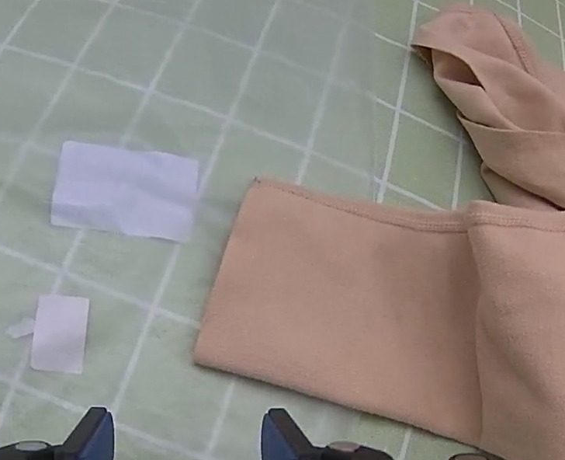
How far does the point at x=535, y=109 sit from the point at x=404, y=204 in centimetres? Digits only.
10.6

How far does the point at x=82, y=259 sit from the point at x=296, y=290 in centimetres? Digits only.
8.7

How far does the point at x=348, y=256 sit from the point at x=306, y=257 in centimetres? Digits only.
1.9

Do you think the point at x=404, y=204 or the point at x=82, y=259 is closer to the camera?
point at x=82, y=259

